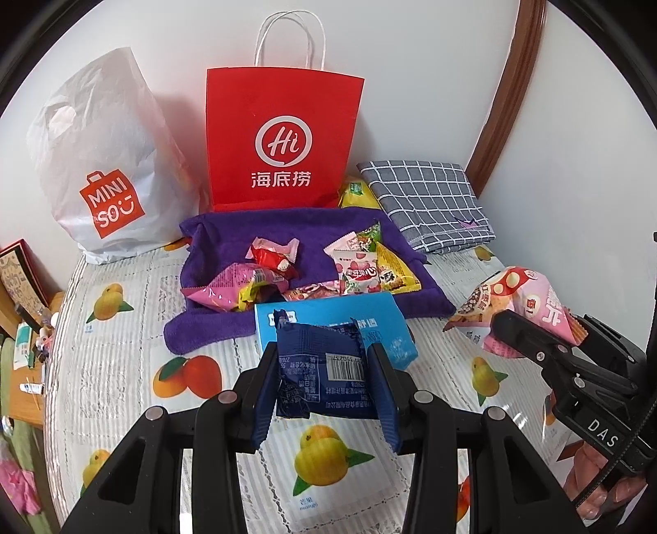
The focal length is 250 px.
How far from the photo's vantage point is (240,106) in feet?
0.867

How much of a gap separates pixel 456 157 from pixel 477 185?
119 mm

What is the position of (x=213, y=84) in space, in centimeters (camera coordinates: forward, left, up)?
(22.5, 14.1, 25.7)

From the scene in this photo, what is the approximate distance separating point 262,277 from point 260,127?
0.217 m

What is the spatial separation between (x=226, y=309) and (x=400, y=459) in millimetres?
247

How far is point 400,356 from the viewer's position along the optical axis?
23.6 cm

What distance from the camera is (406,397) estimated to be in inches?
3.10

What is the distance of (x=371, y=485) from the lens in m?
0.187

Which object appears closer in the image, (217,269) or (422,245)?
(217,269)

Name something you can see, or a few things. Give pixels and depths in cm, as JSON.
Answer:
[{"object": "bed", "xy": [122, 369], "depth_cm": 21.7}, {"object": "folded checked pillowcase", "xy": [427, 201], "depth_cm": 51.0}]

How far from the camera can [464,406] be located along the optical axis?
10.10 inches

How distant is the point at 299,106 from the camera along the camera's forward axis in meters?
0.290

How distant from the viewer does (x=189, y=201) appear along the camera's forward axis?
351mm

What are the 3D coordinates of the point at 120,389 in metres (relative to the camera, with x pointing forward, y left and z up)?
(0.200, 0.232, -0.119)

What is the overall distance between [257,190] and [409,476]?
44.3 cm

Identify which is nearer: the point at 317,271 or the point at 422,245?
the point at 317,271

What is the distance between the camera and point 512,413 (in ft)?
0.815

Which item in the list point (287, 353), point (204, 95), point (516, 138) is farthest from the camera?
point (516, 138)
